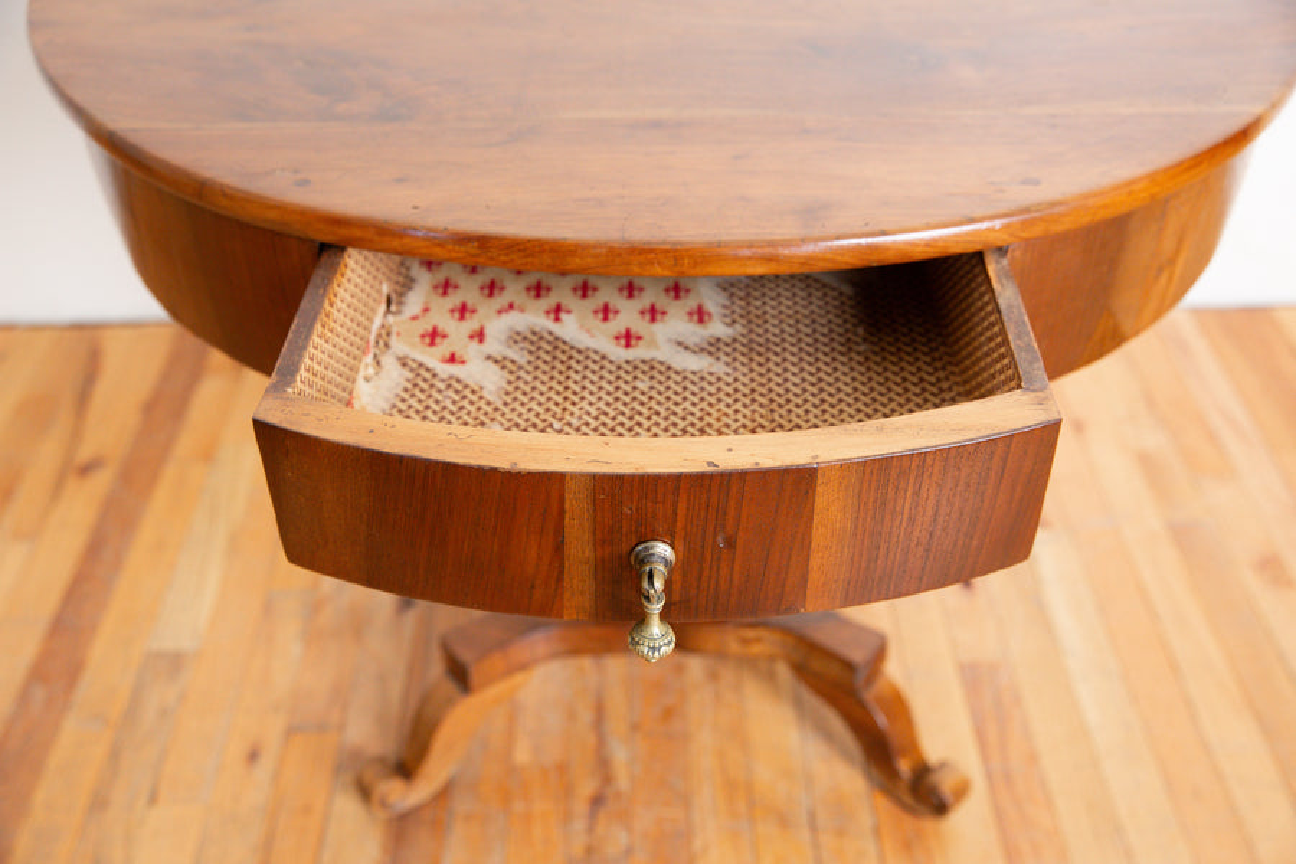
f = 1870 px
(1) The surface at <1054, 100> is further than the surface at <346, 461> by how much?
a) 146 mm
b) 101 mm
c) 70 mm
Solution: a
(2) What depth would a depth sensor at the camera report for the brass knob at <654, 599>?
a) 882 mm
b) 499 mm
Solution: a
(3) More than 500 mm between the camera and the surface at <1020, 353>?
a) No
b) Yes
Solution: b
(4) Find the distance between the surface at <483, 524> and the camera.
a) 874 mm
b) 574 mm
Solution: a
